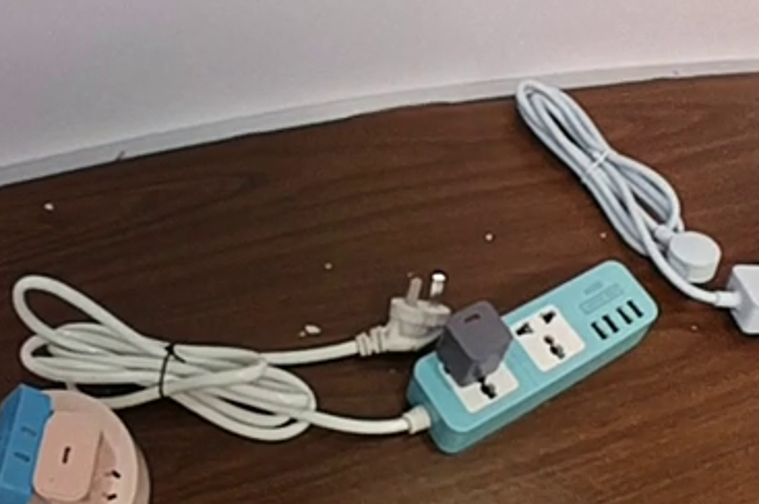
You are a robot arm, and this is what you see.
Operator: What's the grasp width for the grey plug (inches)? Leave out the unit.
Robot: 1.7
Operator: Find the depth of the grey plug. Give it in inches. Leave out the unit.
Robot: 13.5
Operator: How far from the camera would you say the teal socket is (inches)? Leave out the unit.
Robot: 14.9
